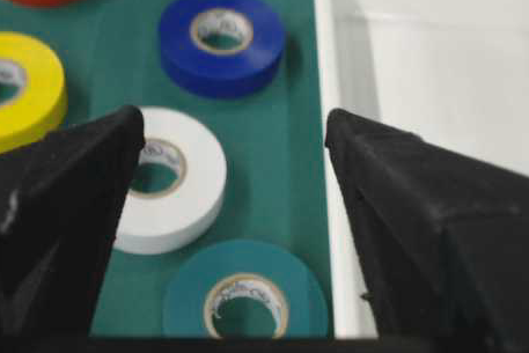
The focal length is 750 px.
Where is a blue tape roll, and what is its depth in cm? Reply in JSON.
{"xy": [211, 72], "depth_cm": 41.6}
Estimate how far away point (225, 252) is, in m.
0.348
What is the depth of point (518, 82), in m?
0.453
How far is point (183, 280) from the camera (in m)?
0.338
